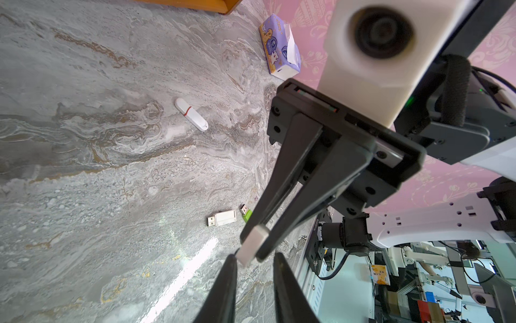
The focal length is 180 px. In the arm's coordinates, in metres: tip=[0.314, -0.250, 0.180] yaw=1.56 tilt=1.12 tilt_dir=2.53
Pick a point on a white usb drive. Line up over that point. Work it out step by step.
White usb drive: at (183, 106)
Going straight down, the gripper lands at: (256, 261)
Offset right in the picture ≈ 0.018 m, after correcting for the viewing angle (in raw pixels, the point is left of the landing spot)
Offset up in the picture ≈ 0.176 m
Picture right, in the arm's axes = (cos(yaw), sin(yaw)) = (cos(1.56), sin(1.56)) = (0.011, 1.000)
Picture up, in the arm's axes = (-sin(yaw), cos(yaw)) = (-1.000, 0.011)
Move = offset right × picture right + offset up × picture up = 0.018 × (0.011, 1.000) + 0.176 × (-1.000, 0.011) = (-0.176, 0.020) m
New position = tip + move = (0.314, -0.250) + (-0.176, 0.020) = (0.138, -0.230) m
Distance to move = √((-0.176)² + 0.020²) = 0.177 m
Lined up to begin with (within 0.02 m)? 0.177 ≥ 0.02, so no
